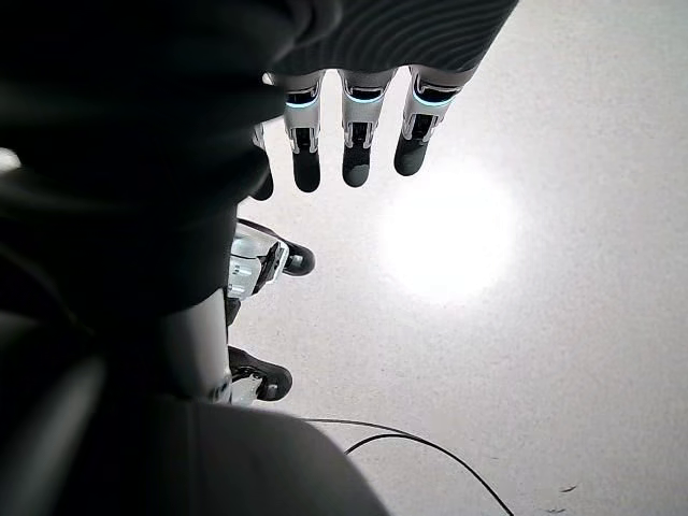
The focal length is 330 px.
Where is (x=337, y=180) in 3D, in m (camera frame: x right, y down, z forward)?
(-0.004, -0.151, 0.613)

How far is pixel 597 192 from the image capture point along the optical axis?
58.6cm

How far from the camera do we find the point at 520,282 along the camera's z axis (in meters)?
0.601

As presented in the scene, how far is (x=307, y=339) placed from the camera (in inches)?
24.62

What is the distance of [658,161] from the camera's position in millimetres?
579

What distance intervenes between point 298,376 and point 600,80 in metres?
0.764

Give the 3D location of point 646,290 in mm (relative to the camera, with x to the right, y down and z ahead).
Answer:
(550, 52, 590)

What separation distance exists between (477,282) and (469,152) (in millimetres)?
237

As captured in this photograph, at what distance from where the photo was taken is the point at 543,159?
1.934ft

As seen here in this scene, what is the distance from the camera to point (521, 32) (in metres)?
0.584

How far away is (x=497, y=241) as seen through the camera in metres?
0.600

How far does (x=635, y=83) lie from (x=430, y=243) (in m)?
0.455

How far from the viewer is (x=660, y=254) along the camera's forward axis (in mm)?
585

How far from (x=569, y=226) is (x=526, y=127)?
0.193 meters

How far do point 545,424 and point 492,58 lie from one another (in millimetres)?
670

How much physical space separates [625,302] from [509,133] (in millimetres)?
367

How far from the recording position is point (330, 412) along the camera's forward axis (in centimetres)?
62.7

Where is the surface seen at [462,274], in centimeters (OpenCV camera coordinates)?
(22.7, 2.4, 60.7)
